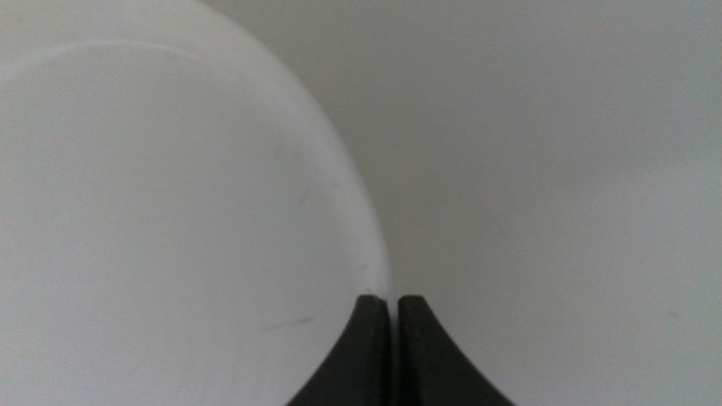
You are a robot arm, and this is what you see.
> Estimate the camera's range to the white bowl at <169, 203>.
15.4 centimetres
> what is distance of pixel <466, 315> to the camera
15.4 centimetres
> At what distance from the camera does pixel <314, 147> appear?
15.4 centimetres
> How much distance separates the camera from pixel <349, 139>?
15.9 centimetres
